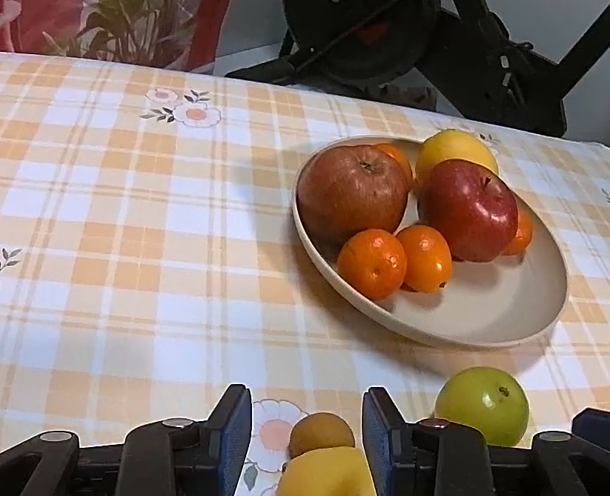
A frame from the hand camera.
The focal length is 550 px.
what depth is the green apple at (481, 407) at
approx. 24.1 cm
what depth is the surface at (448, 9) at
approx. 127.3 cm
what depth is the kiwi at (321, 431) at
approx. 23.1 cm
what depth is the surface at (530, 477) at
approx. 9.0 cm
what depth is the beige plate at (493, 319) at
approx. 33.6 cm
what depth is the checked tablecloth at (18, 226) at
approx. 29.7 cm
